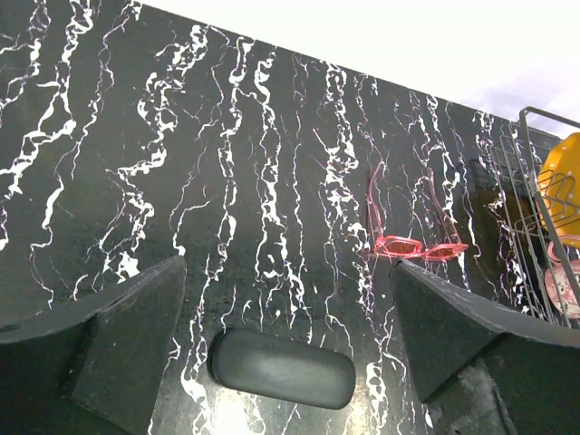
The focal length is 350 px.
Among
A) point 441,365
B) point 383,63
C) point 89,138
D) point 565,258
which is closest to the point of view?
point 441,365

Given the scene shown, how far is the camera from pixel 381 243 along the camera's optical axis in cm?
49.3

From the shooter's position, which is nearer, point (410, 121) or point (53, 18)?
point (53, 18)

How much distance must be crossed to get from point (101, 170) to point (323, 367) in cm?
34.2

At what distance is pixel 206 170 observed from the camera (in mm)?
462

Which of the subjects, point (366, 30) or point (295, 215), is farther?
point (366, 30)

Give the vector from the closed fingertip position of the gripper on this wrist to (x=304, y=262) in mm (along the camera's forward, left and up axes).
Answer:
(312, -20, -35)

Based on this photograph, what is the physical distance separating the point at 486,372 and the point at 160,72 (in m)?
0.535

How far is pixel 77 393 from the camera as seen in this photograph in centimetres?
7.6

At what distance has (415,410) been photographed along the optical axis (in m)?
0.438

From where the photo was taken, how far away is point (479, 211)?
0.622 m

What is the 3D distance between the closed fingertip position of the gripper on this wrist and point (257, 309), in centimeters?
28.3

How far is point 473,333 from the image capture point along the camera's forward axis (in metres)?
0.082

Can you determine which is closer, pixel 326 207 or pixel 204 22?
pixel 326 207

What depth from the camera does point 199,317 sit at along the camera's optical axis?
389mm

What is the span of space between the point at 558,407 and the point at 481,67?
731 mm

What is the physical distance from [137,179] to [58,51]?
0.207 metres

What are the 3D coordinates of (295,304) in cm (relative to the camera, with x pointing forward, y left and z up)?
(43.5, -0.6, -10.4)

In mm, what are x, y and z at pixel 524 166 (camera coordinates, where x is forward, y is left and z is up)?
(719, -479, 112)

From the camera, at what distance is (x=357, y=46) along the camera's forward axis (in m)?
0.604

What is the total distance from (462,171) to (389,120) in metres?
0.167

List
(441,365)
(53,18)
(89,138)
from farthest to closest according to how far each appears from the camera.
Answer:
(53,18) > (89,138) > (441,365)

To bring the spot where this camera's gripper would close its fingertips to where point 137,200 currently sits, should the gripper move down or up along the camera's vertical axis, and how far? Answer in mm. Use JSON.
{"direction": "up", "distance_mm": 43}

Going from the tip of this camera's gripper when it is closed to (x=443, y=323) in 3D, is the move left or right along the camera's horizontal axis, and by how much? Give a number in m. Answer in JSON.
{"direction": "right", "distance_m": 0.045}

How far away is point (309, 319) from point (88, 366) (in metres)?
0.372

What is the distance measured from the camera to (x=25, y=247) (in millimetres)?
355

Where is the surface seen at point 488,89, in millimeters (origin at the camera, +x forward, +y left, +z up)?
(693, -391, 261)
